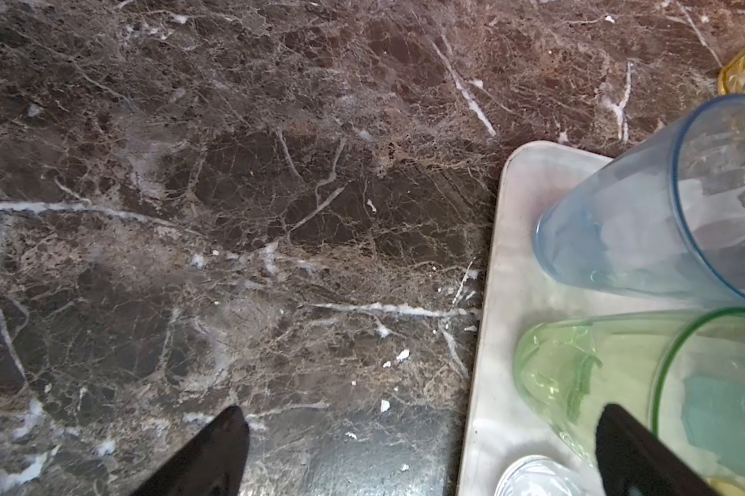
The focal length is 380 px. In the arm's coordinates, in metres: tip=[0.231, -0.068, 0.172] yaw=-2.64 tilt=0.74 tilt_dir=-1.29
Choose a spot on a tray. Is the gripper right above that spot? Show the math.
Tray: at (526, 300)
Spot straight below the gripper: (371, 354)
Offset right in the picture ≈ 0.107 m
Offset up in the picture ≈ 0.033 m
Picture right, in the arm's axes = (cos(yaw), sin(yaw)) = (cos(-2.64), sin(-2.64)) = (-0.877, -0.481)
Picture up, in the arm's axes = (-sin(yaw), cos(yaw)) = (0.481, -0.877)
Move = offset right · picture right + offset up · picture up = 0.107 · (-0.877, -0.481) + 0.033 · (0.481, -0.877) = (-0.078, -0.080) m
Goal = tip + move = (0.231, -0.068) + (-0.078, -0.080) = (0.153, -0.148) m
Length of the move = √((-0.078)² + (-0.080)²) = 0.112 m
Lined up (within 0.02 m)? 0.112 ≥ 0.02, so no
